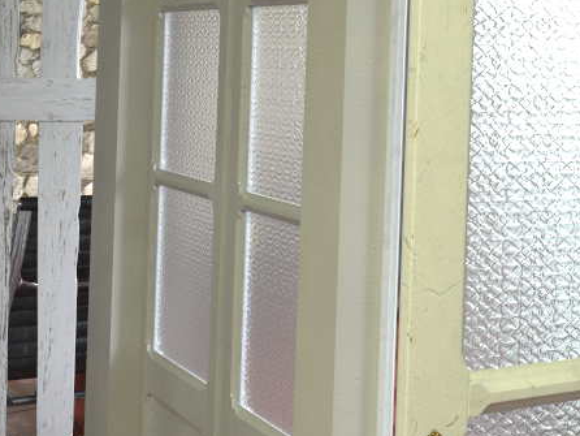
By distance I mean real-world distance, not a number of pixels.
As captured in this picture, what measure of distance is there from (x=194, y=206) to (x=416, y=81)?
1749 mm

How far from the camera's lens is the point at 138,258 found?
296cm

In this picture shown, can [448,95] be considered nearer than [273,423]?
Yes

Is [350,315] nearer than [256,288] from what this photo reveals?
Yes

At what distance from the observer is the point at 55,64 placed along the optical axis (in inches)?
127

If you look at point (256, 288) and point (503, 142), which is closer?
point (503, 142)

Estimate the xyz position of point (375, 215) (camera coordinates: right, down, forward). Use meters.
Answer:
(0.14, -0.01, 1.96)

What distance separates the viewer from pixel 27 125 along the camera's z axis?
20.0 feet

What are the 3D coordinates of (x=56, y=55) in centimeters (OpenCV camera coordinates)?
(-65, -45, 322)

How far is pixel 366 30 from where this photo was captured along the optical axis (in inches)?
74.8

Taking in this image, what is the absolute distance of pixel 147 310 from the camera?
295 cm

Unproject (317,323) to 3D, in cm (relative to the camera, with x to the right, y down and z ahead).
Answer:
(5, 18, 200)

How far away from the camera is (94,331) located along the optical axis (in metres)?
3.06

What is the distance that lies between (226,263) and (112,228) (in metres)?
0.51

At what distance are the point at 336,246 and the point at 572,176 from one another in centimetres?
86

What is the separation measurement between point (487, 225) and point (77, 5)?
2.37 meters

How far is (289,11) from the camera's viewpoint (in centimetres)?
226

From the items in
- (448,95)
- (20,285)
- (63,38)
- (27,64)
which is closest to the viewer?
(448,95)

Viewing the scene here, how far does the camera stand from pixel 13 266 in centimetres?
361

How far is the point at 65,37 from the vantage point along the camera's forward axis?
322cm

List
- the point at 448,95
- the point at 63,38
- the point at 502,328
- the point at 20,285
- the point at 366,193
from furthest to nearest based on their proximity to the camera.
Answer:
the point at 20,285 → the point at 63,38 → the point at 366,193 → the point at 502,328 → the point at 448,95

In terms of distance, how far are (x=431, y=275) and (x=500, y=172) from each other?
4.9 inches

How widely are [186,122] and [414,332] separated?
70.1 inches
